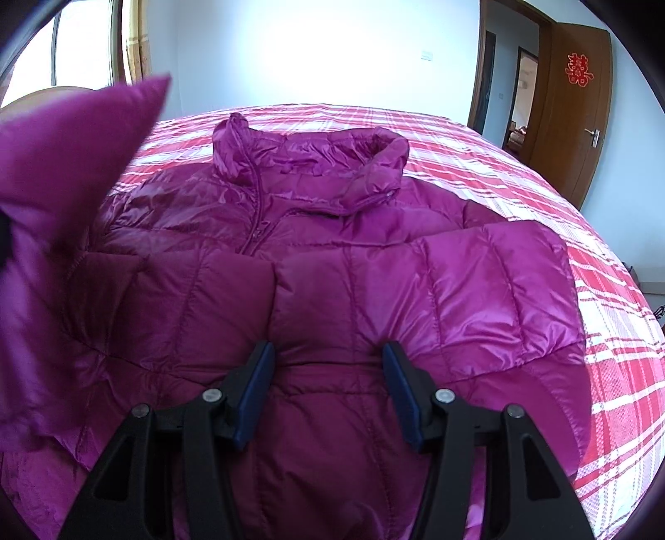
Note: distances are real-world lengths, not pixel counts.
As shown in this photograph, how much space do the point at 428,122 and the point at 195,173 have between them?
0.810m

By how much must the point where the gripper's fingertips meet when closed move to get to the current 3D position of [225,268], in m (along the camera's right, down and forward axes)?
(-0.058, -0.046, 0.012)

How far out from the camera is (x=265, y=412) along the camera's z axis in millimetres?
98

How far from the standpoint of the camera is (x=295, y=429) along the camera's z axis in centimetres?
9.2

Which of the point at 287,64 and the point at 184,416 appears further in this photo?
the point at 287,64

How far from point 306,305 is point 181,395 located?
76 mm

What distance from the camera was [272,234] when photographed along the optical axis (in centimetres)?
18.5

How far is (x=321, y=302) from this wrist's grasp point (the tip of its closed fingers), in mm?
27

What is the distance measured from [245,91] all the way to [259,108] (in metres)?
1.016

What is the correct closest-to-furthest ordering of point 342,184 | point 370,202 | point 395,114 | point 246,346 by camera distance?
point 246,346 → point 370,202 → point 342,184 → point 395,114

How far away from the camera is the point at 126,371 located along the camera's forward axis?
0.099 m

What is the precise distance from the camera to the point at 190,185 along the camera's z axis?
22.5cm

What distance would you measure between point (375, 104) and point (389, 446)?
206.7cm

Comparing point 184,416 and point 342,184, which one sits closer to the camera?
point 184,416

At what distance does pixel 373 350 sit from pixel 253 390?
0.058 meters

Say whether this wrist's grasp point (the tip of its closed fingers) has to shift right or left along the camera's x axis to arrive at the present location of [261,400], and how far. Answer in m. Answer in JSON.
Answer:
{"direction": "left", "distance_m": 0.025}

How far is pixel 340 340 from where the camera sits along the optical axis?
120mm

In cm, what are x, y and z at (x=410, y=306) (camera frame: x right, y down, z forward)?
(4.2, 1.1, 12.2)

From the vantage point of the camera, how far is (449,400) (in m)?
0.069

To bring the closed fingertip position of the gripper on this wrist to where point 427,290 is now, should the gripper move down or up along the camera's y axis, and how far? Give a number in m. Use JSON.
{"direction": "up", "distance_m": 0.033}

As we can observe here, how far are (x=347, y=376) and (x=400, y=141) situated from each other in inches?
7.51

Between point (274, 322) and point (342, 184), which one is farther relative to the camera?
point (342, 184)

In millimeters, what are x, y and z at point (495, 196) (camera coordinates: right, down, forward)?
(236, -121, 284)

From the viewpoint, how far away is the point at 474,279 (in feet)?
0.395

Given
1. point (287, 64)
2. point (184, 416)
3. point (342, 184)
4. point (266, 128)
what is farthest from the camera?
point (287, 64)

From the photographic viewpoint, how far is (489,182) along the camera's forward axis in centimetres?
32.4

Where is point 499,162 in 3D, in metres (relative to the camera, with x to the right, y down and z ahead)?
(0.399, -0.277, 0.439)
